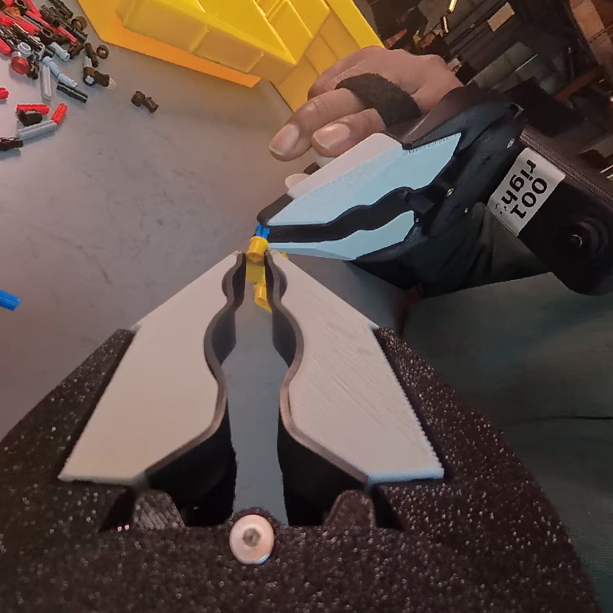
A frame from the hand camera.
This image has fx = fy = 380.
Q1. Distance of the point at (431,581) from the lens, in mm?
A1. 51

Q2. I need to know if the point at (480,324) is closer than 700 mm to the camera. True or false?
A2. True.

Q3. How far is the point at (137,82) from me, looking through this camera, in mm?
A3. 256

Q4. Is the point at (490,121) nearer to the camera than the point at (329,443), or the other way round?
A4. point at (329,443)

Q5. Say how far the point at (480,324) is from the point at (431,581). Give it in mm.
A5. 315

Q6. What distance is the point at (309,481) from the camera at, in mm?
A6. 75

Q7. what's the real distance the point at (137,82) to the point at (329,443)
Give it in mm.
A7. 290

